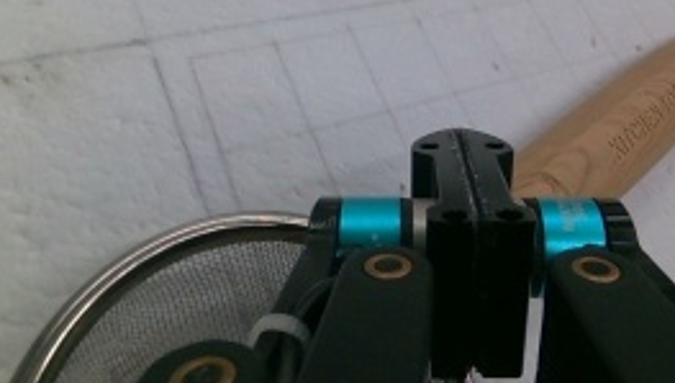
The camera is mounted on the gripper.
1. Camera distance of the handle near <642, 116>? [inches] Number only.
5.0
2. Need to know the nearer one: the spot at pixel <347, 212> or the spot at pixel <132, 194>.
spot at pixel <347, 212>
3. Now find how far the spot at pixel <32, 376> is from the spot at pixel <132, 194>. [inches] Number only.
1.3
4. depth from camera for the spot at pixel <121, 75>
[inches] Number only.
4.6
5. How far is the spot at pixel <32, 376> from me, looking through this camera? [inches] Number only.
3.6
